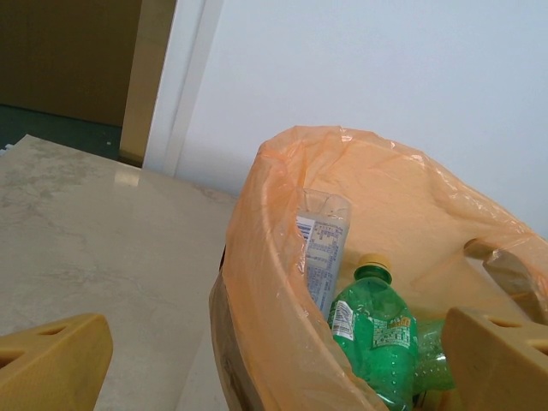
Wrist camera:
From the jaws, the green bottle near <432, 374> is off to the right as seen in the photo.
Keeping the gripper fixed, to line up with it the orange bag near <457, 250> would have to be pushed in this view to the left.
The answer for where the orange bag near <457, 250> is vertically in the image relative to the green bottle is up.
